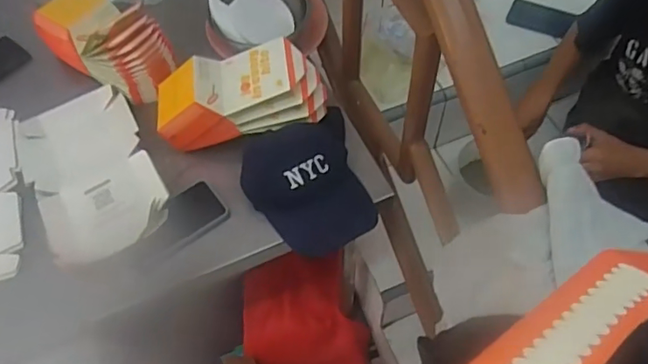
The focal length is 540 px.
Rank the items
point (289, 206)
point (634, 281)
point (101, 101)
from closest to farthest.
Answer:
point (634, 281) → point (289, 206) → point (101, 101)

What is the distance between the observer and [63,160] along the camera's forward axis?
2.665 feet

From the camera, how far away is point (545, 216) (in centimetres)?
52.1

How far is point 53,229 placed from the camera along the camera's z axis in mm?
746

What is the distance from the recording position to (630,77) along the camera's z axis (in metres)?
1.057

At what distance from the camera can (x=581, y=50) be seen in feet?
3.637

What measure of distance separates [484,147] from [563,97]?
2.668 feet

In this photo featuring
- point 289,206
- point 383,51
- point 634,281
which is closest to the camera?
point 634,281

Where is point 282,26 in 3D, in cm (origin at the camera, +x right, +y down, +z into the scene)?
(-7.0, -26.0, 90.7)

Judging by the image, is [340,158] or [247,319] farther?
[247,319]

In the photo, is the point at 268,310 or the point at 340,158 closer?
the point at 340,158

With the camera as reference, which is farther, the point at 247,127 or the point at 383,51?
the point at 383,51

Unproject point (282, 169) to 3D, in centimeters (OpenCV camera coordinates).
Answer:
(-5.8, -1.7, 75.1)

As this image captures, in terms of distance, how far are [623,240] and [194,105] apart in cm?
54.8

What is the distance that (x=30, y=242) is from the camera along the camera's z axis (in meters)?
0.766

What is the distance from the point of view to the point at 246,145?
78.3 centimetres

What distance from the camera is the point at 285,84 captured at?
767 millimetres

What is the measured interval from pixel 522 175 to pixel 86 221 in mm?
566

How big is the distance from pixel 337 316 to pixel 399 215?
399mm

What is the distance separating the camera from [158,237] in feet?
2.551

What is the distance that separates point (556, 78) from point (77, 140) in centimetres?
86.7

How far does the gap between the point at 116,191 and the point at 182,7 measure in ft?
1.428

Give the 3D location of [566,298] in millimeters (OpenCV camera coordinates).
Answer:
(89, 43, 202)
